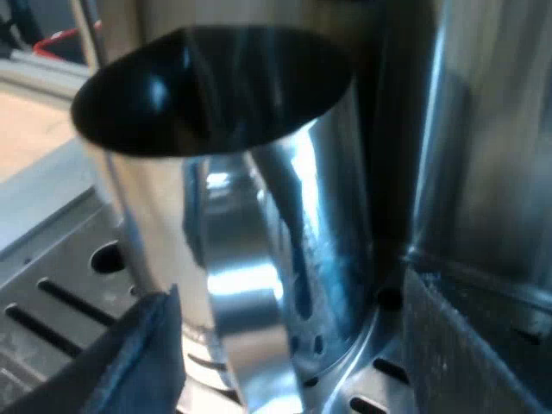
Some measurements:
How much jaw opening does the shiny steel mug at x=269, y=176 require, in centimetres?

7.0 cm

